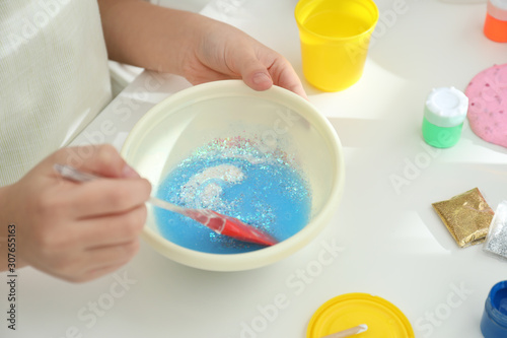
The range from the camera to the white plastic bowl seen at (247, 123) is 30.3 in.
Relative to the camera, the red silicone spatula seen at (196, 215) sits at a depth of 26.2 in.
In camera coordinates, the spot at (284, 6) has a depth of 36.0 in.
The distance between the lens and the yellow lid seen at (360, 315) is 26.1 in.
The estimated depth of the gold glitter packet seen at (465, 217) from the camera is 27.9 in.
The spot at (445, 135) lies at roughly 29.7 in from the camera.
